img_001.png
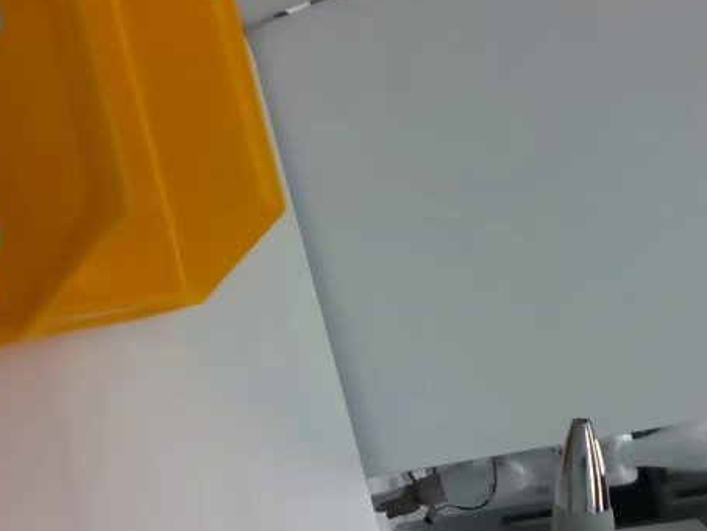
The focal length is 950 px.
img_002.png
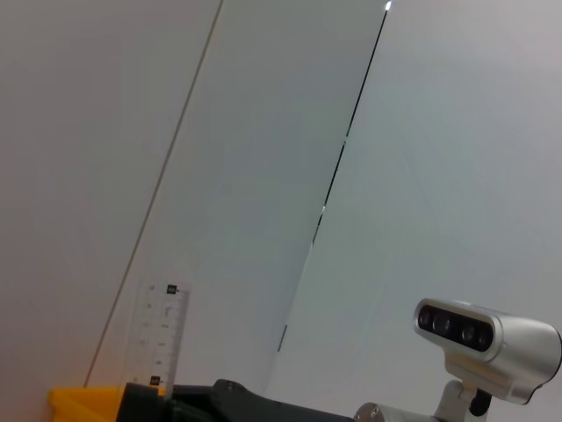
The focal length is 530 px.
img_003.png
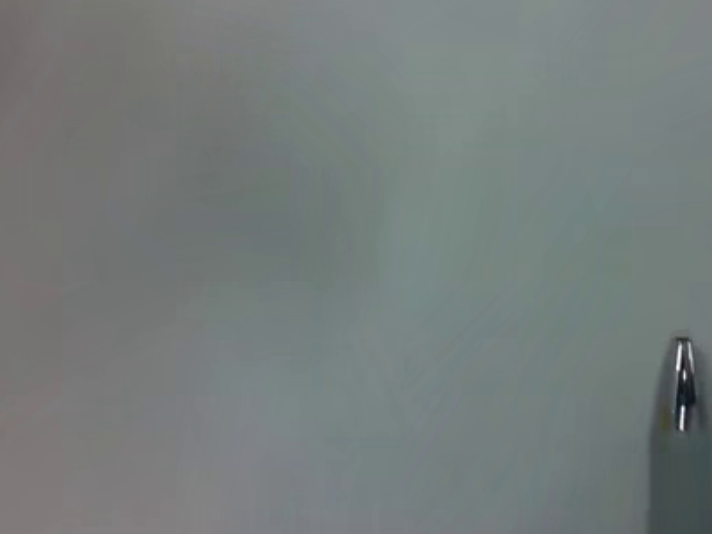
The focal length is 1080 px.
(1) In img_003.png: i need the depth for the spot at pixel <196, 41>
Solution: Around 221 mm
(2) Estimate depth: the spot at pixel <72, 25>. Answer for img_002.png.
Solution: Around 394 mm
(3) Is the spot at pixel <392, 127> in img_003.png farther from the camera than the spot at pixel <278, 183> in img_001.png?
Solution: No
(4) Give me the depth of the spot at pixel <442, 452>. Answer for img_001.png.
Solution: Around 787 mm
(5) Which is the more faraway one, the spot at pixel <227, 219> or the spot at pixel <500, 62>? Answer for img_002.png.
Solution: The spot at pixel <500, 62>
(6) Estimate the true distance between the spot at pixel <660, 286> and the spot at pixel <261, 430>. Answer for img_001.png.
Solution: Around 317 mm
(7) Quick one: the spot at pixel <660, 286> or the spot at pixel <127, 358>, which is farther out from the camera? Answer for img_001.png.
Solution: The spot at pixel <660, 286>
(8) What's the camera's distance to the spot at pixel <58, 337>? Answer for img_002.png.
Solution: Around 452 mm
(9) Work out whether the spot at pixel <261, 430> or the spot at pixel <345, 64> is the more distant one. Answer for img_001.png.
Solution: The spot at pixel <345, 64>
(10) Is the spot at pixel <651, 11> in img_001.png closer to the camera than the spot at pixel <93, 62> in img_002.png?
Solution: No
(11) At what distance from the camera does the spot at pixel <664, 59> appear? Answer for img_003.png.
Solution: Around 206 mm
